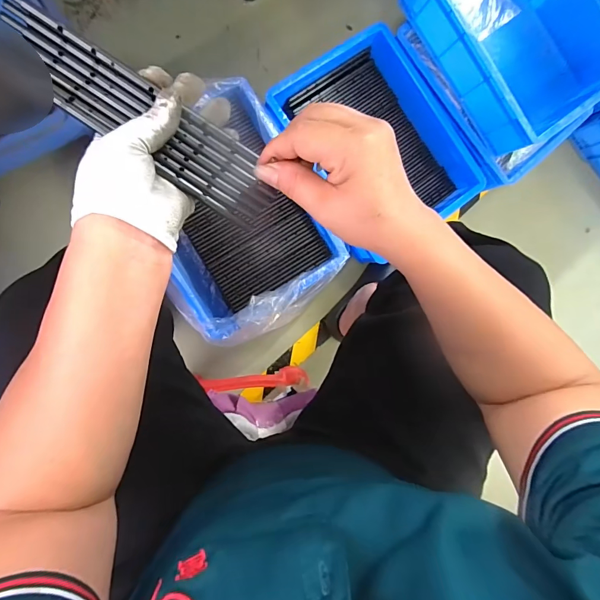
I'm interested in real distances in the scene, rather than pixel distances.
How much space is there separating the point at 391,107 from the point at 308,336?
0.548 metres

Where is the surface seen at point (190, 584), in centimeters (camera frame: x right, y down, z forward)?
(-5.8, 14.5, 20.3)

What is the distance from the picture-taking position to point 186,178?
272mm

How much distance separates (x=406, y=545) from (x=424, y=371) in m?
0.246

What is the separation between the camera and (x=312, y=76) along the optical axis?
711 millimetres

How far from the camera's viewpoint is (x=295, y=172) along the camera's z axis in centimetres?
24.4

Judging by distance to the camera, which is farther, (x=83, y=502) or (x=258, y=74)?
(x=258, y=74)

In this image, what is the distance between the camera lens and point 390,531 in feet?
0.787

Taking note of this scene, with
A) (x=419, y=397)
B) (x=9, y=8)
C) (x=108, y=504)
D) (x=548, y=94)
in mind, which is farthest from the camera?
(x=548, y=94)

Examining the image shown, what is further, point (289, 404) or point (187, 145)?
point (289, 404)

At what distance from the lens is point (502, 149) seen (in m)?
0.777

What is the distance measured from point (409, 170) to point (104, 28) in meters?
0.732

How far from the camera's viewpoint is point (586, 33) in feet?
2.581

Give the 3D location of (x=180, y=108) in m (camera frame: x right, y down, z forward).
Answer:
(-0.087, -0.139, 0.250)

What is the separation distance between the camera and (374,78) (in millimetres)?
805

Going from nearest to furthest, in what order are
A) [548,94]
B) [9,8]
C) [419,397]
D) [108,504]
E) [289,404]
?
1. [9,8]
2. [108,504]
3. [419,397]
4. [289,404]
5. [548,94]

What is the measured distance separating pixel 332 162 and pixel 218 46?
725 mm

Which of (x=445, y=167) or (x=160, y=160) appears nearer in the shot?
(x=160, y=160)

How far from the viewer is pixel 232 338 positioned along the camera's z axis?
675 millimetres

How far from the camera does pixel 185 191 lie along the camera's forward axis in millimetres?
273

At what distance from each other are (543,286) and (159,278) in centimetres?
37.7

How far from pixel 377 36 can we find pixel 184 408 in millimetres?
814

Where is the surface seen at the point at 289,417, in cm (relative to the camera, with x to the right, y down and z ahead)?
(-1.9, 16.9, 56.6)
